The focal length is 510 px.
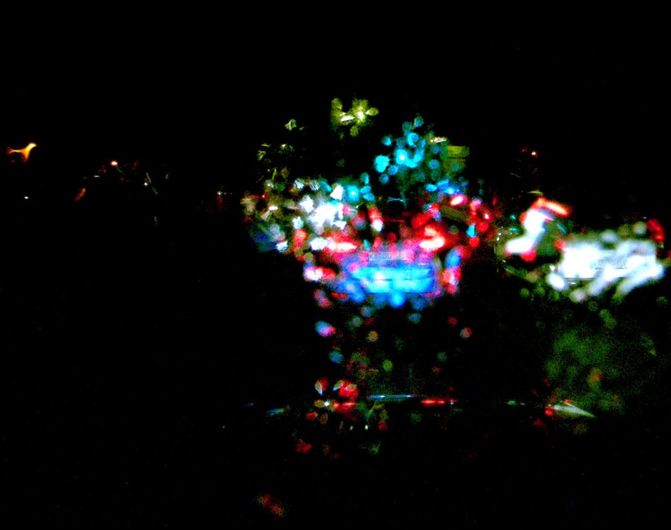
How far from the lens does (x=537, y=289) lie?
23.3ft

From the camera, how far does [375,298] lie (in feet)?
20.6

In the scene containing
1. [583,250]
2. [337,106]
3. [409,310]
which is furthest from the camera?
[337,106]

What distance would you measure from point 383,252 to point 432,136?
124 ft

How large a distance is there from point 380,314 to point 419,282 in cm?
60

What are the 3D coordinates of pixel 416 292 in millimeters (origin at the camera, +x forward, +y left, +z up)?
(6193, -980, -327)

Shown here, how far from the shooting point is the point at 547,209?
667cm

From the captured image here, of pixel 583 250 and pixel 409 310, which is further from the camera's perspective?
pixel 583 250

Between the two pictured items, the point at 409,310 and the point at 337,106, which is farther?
the point at 337,106

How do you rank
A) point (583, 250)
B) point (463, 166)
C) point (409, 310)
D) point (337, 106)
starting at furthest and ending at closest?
point (463, 166), point (337, 106), point (583, 250), point (409, 310)

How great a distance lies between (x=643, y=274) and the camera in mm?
6538

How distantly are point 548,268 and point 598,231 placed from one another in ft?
2.73

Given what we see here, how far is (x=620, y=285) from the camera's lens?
21.4ft

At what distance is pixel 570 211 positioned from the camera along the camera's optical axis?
6548 millimetres

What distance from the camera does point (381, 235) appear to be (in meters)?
6.24

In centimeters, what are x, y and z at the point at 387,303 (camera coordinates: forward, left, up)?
(619, -62, -45)

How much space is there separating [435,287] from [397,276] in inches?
19.4

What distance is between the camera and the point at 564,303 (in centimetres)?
675

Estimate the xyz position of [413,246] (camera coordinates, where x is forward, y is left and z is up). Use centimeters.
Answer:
(623, -96, 22)

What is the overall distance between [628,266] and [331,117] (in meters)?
12.2

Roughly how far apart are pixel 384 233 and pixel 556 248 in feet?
7.96

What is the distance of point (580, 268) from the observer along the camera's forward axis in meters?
6.60

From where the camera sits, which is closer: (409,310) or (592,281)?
(409,310)
